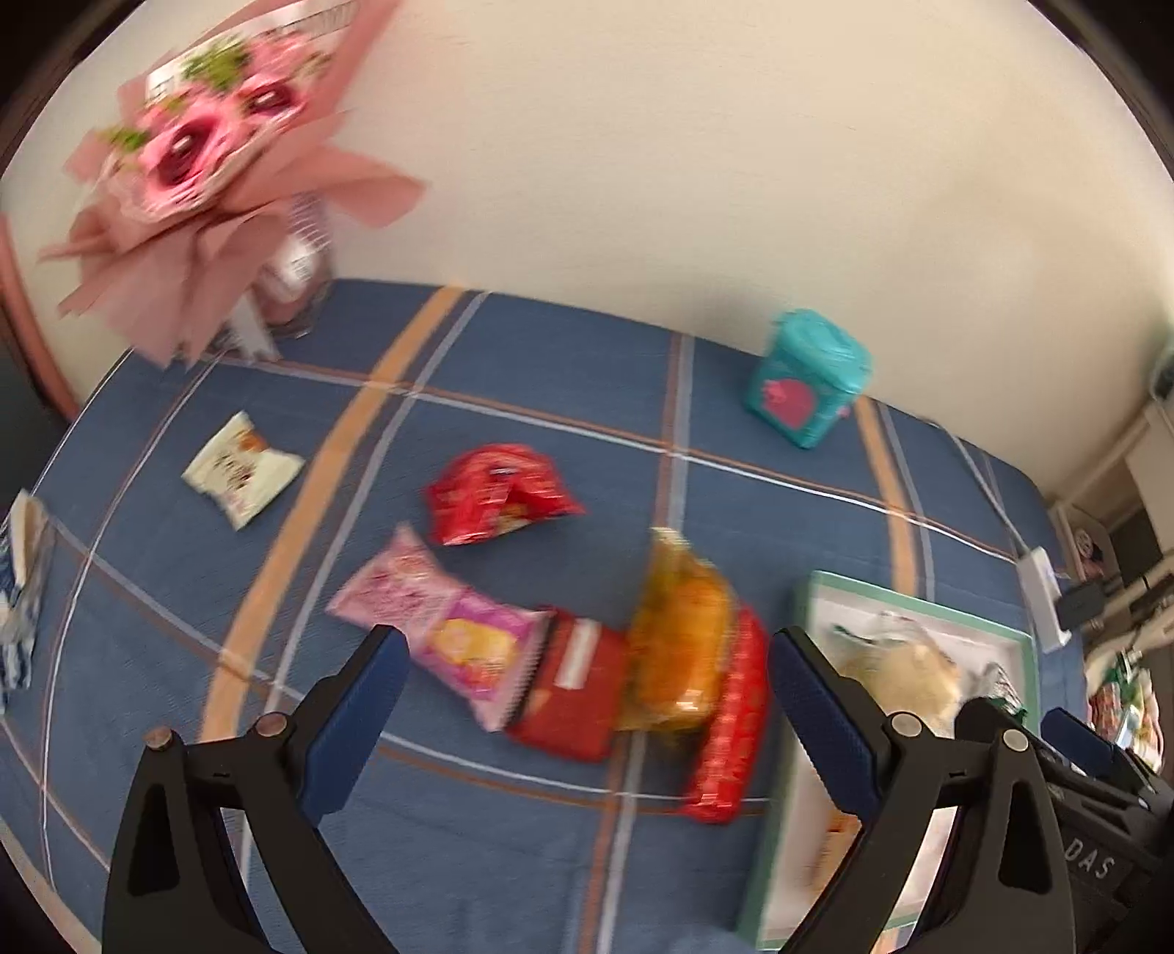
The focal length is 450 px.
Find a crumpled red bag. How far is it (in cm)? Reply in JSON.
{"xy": [498, 500], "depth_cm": 23.2}
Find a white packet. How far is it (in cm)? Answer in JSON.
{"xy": [241, 470], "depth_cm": 23.8}
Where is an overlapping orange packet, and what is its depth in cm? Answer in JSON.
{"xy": [679, 639], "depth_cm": 20.5}
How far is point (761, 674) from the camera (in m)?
0.212
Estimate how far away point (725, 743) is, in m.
0.183
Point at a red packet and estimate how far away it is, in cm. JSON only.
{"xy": [727, 742], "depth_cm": 18.3}
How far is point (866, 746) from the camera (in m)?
0.061
